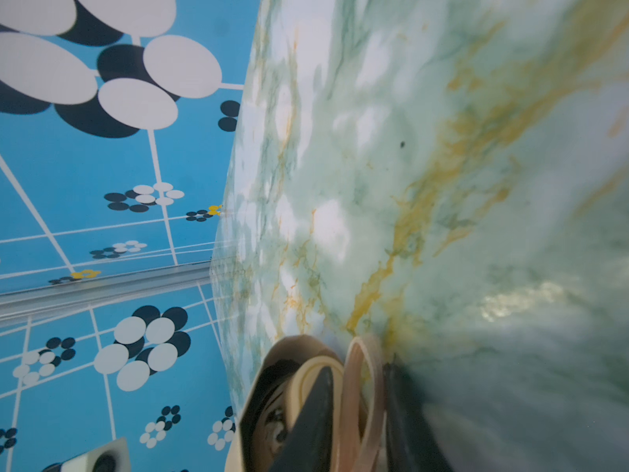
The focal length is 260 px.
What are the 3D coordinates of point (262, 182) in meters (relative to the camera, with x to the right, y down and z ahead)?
(-0.038, -0.039, 0.210)

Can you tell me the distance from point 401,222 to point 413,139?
0.024 meters

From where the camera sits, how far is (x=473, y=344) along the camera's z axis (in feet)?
0.214

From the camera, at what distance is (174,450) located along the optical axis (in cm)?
54.4

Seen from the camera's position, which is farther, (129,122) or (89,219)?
(89,219)

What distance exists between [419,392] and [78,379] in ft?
2.156

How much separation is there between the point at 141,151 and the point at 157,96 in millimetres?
79

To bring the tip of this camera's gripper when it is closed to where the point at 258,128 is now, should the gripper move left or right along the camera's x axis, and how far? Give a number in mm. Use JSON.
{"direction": "left", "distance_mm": 56}

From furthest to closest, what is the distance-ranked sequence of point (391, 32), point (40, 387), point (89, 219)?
point (40, 387)
point (89, 219)
point (391, 32)

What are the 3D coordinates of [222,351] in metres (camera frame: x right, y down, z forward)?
(-0.174, 0.212, 0.550)

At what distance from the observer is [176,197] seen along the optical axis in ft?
1.358

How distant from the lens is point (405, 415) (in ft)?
0.228

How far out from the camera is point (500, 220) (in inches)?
2.25

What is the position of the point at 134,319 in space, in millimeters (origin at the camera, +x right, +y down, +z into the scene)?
(-354, 155, 584)

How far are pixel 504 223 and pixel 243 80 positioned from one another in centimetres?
28.3

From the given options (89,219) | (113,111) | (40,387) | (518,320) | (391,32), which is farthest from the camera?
(40,387)

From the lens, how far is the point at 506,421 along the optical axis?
5.9cm

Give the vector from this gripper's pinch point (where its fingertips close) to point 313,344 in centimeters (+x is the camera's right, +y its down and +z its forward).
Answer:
(-1.3, -0.1, 3.3)

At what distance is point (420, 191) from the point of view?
0.251 feet

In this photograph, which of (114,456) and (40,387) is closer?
(114,456)

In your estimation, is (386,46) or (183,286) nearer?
(386,46)

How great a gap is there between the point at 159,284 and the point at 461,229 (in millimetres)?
665

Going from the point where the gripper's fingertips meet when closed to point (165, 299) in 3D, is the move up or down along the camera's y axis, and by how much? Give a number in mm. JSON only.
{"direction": "down", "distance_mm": 76}

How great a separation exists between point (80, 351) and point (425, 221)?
67.9cm

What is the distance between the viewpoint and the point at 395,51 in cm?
8.1

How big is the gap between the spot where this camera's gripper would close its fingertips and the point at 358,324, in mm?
22

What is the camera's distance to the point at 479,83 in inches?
2.31
